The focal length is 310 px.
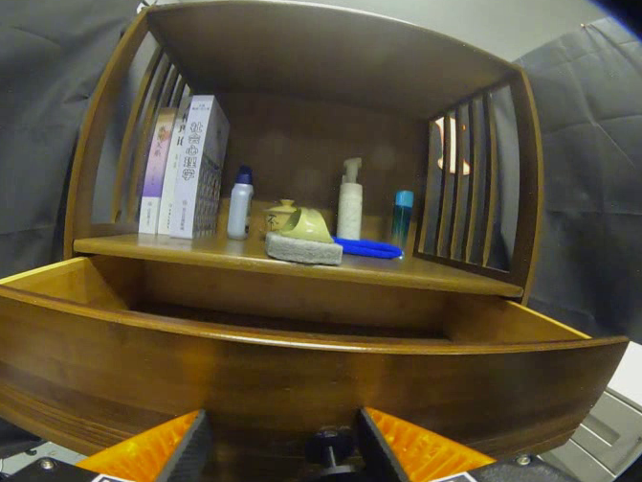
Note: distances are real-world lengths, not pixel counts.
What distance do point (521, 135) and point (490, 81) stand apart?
161 millimetres

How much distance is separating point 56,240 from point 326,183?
2.534ft

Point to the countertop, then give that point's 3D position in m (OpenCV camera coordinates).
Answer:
(418, 274), at (0.112, 0.041, 0.345)

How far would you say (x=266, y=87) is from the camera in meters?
0.582

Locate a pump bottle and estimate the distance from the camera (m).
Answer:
[349,200], 0.576 m

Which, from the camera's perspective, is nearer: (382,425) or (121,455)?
(121,455)

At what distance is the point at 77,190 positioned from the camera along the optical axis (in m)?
0.250

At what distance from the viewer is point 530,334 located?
27.4cm

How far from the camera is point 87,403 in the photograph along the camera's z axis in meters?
0.116

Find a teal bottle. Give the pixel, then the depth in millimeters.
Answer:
[402, 216], 585 millimeters

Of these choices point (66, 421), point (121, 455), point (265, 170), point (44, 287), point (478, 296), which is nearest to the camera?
point (121, 455)

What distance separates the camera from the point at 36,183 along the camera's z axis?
596 millimetres

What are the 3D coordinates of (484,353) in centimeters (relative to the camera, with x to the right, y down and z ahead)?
(9.2, 6.5, 14.5)

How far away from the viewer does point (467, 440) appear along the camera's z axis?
14.7cm

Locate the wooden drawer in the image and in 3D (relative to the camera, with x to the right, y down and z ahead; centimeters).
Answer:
(284, 375), at (-1.6, 7.0, 13.1)

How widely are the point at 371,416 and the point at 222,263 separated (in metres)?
0.211

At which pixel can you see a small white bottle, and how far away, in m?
(239,204), 0.500 m

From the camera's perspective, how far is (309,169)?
648 millimetres

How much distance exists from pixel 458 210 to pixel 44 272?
0.604 m

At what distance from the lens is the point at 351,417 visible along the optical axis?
13.5 cm

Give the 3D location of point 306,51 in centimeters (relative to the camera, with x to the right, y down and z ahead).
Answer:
(-1.0, -36.3, 42.8)

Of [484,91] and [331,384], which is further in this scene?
[484,91]

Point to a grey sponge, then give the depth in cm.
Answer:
(304, 248), 30.3 cm
